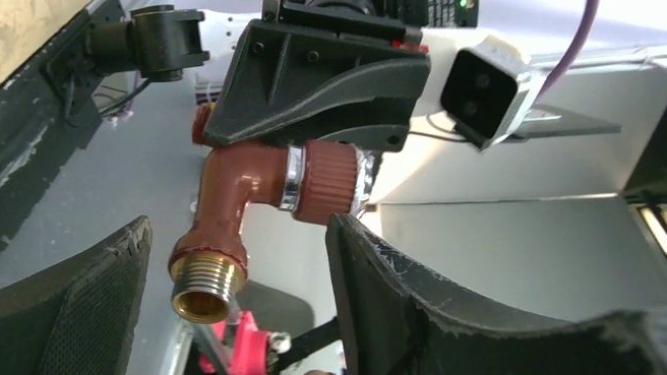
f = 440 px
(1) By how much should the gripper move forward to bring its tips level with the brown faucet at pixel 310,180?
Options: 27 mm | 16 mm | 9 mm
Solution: 27 mm
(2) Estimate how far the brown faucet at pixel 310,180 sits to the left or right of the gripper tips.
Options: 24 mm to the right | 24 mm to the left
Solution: 24 mm to the right
